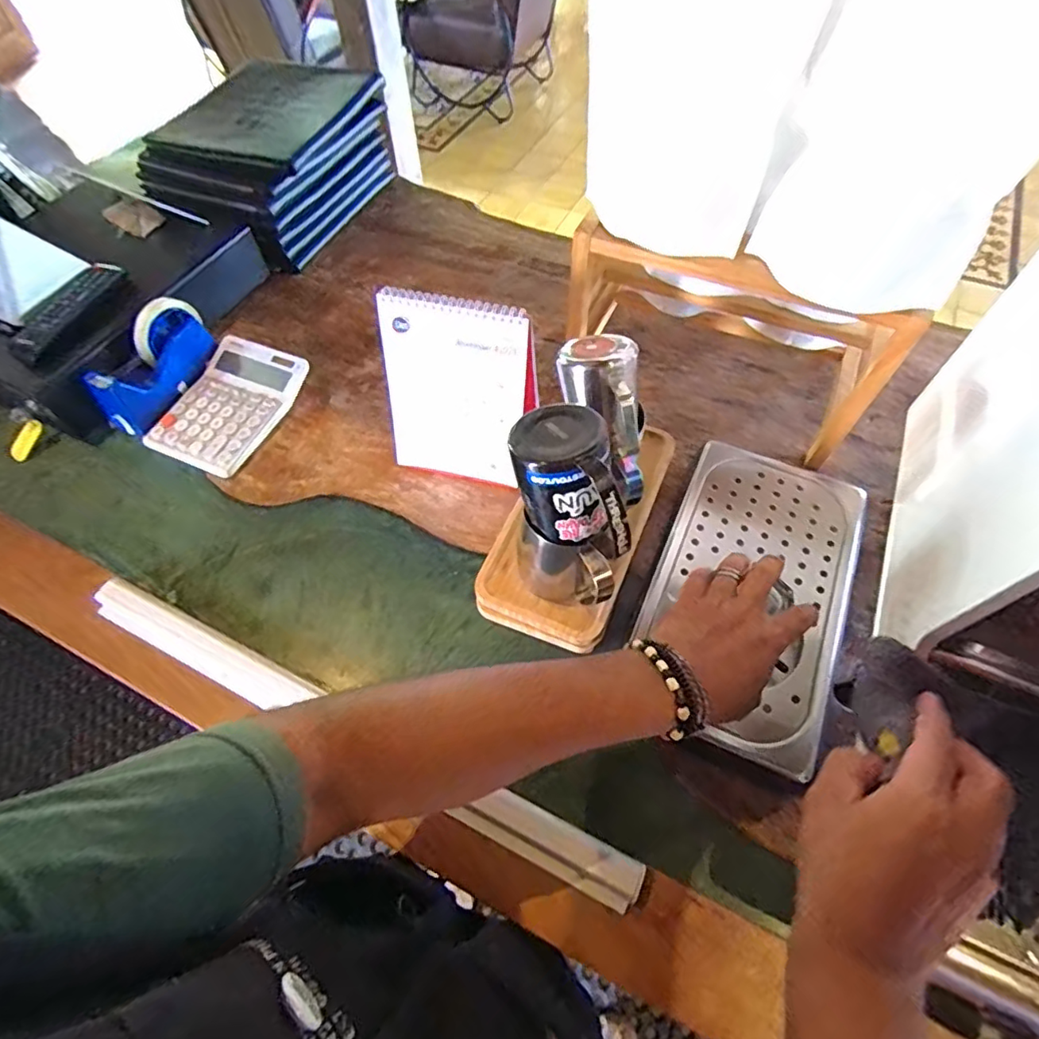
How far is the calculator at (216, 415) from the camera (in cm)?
75.1
